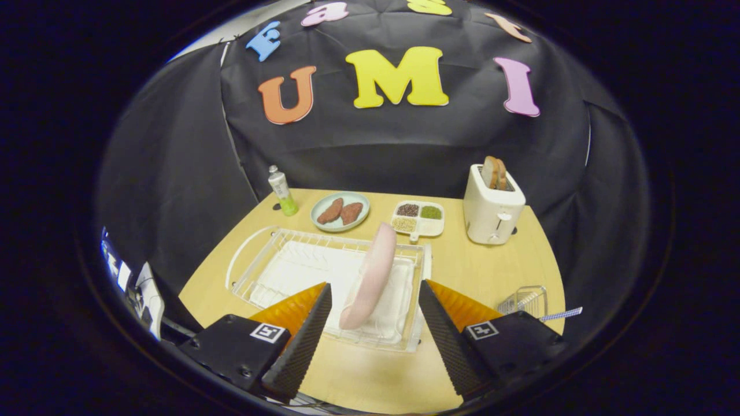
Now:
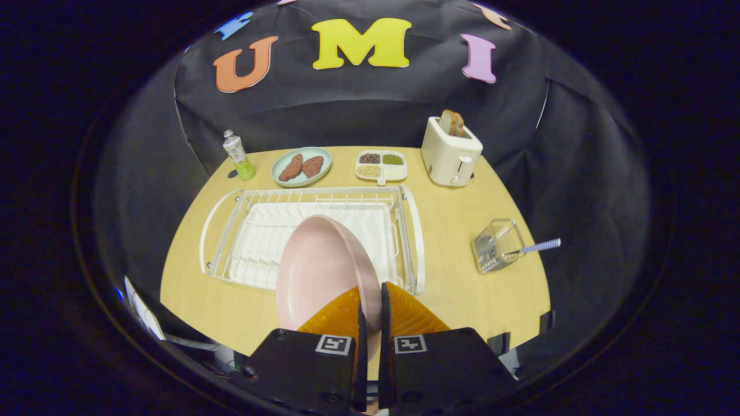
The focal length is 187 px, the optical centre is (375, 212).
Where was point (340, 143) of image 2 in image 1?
[381, 190]
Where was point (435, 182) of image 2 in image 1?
[471, 240]
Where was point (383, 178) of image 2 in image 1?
[416, 233]
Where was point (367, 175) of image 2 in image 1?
[402, 228]
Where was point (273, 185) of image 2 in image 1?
[311, 226]
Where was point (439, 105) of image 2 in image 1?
[484, 148]
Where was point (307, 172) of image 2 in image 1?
[344, 218]
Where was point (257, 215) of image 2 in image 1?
[287, 252]
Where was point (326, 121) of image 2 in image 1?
[370, 165]
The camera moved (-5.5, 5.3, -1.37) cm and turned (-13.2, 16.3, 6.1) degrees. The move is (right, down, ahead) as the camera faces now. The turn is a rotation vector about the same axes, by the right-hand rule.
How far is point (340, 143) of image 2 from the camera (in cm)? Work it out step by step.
In image 1: (381, 190)
Lens distortion: too large to triangulate
Depth by eye ~ 75.4 cm
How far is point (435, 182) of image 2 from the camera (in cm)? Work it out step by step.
In image 1: (471, 240)
Lens distortion: too large to triangulate
Depth by eye ~ 55.6 cm
